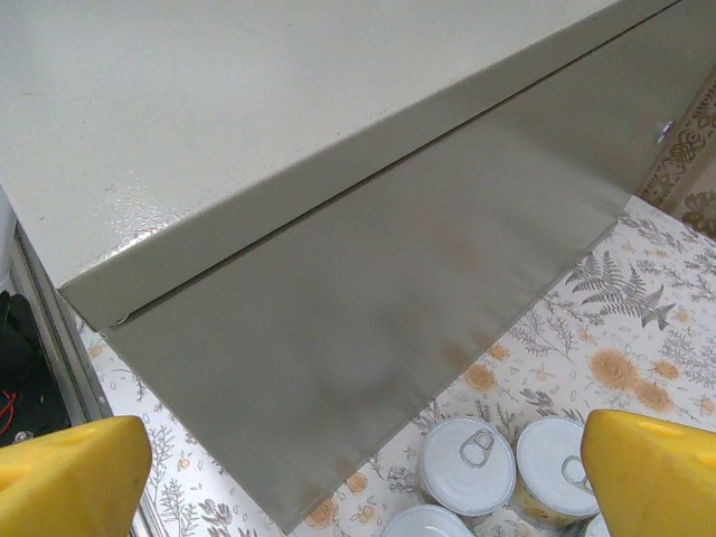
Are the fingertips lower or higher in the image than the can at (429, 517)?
higher
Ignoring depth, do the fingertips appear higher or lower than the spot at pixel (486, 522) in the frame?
higher
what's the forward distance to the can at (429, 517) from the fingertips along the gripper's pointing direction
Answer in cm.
around 14.1 centimetres
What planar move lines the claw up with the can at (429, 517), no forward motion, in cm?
right 5.0 centimetres, then down 22.8 centimetres
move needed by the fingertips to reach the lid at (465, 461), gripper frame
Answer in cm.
right 8.2 centimetres, then down 21.1 centimetres, then forward 17.5 centimetres
